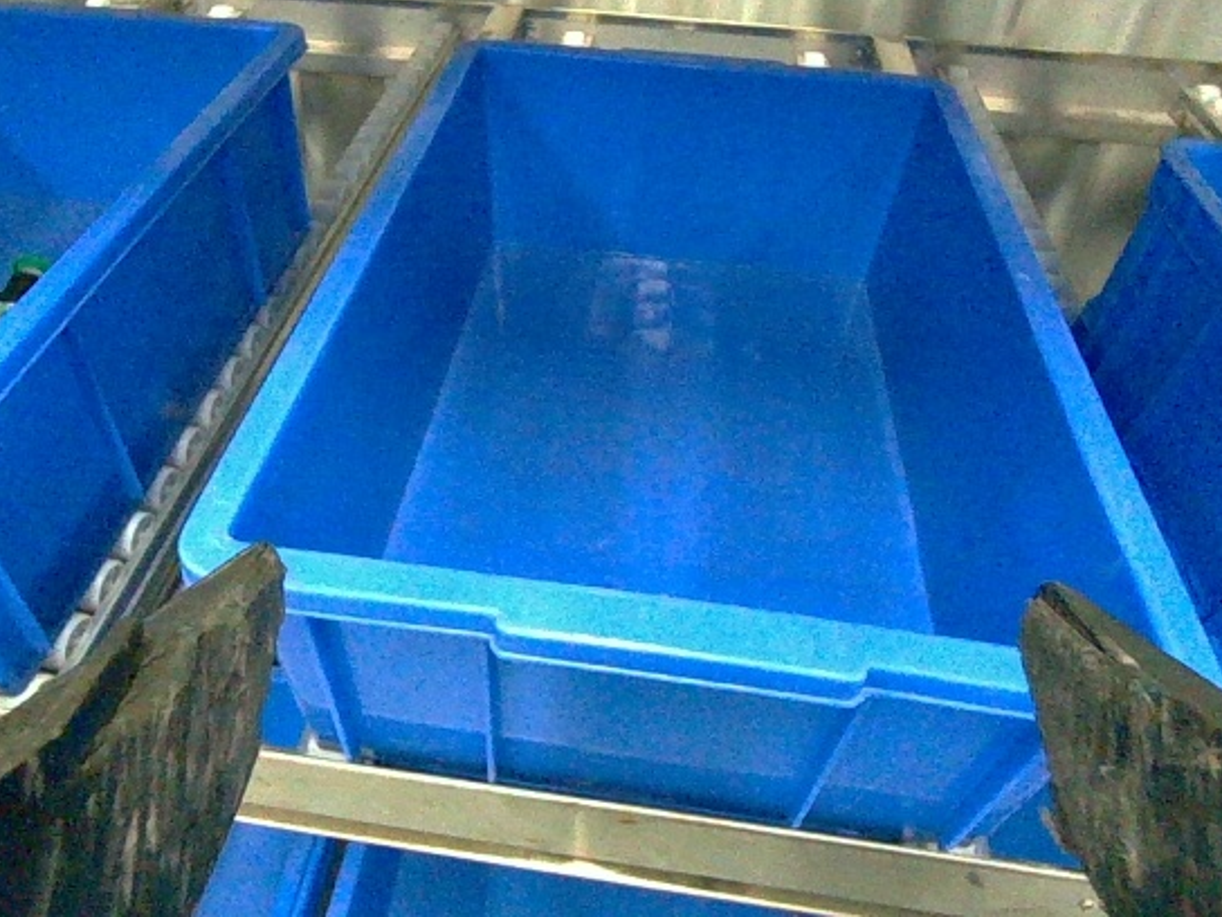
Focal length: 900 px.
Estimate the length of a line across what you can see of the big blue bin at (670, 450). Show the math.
Actual size ≈ 35.3 cm
Edges: (270, 374), (1136, 489)
Apparent size = √((1136 − 270)² + (489 − 374)²) = 874 px
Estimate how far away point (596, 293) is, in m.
0.74
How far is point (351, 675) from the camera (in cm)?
35.8
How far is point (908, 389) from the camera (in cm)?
59.7
